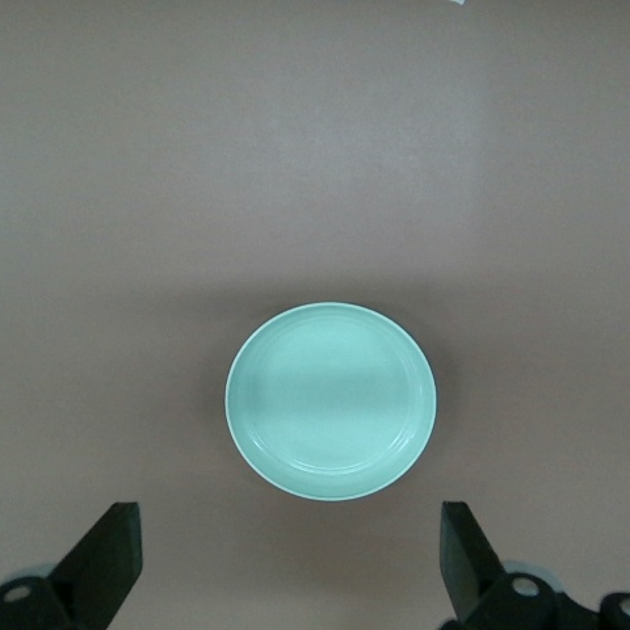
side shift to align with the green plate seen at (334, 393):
right 2 cm
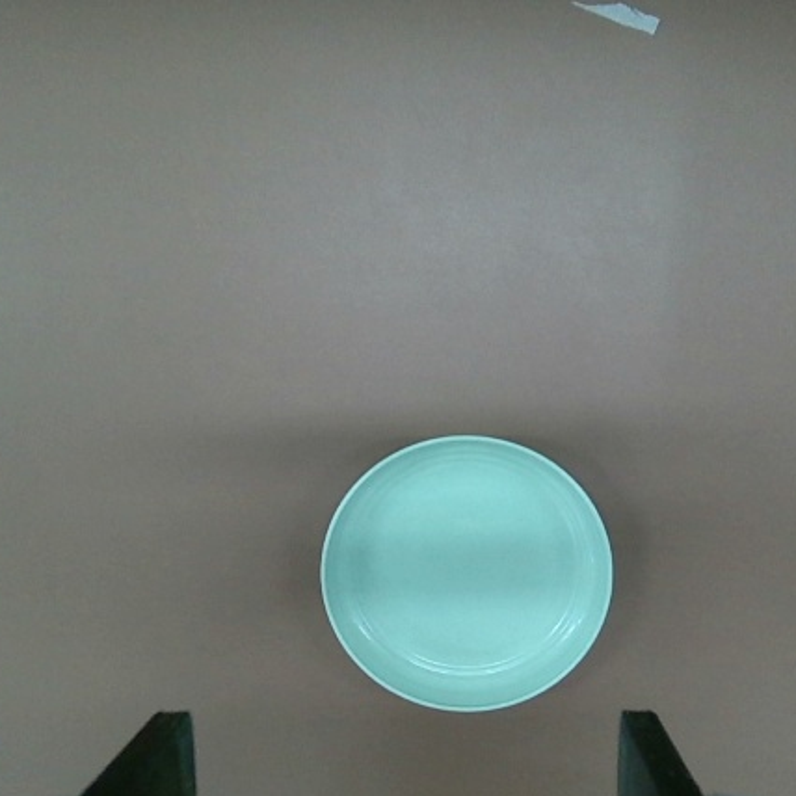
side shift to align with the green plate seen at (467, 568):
right 2 cm
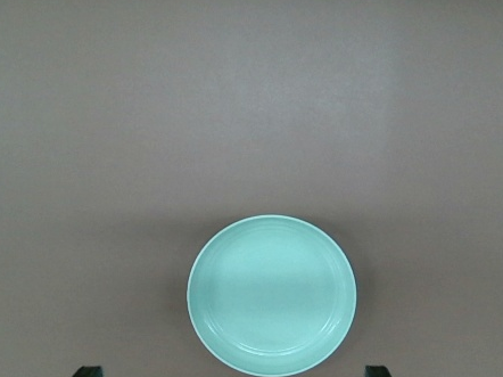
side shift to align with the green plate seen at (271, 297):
right 2 cm
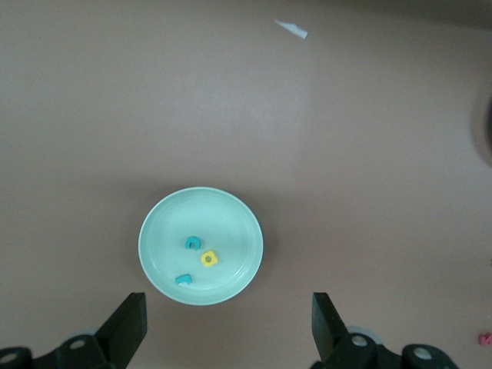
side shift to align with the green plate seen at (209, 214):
left 5 cm
